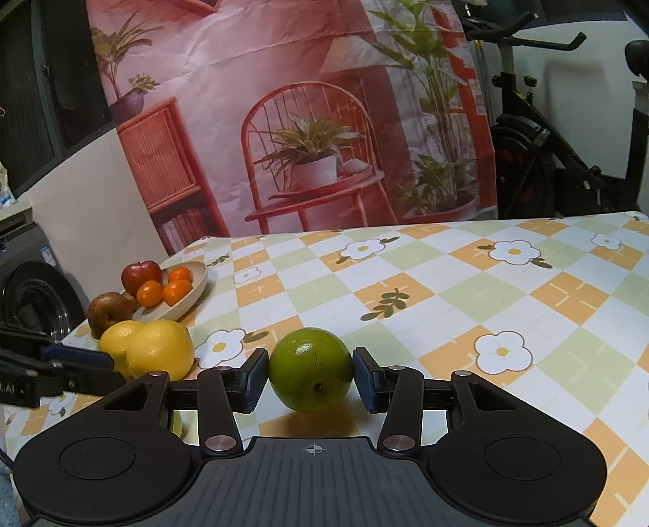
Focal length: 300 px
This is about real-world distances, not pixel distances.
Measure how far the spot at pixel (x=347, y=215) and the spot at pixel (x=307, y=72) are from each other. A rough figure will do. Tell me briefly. roughly 48 centimeters
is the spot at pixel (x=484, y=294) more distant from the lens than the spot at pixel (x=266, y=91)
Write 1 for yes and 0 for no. 0
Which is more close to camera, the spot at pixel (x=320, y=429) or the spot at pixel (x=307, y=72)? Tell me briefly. The spot at pixel (x=320, y=429), I think.
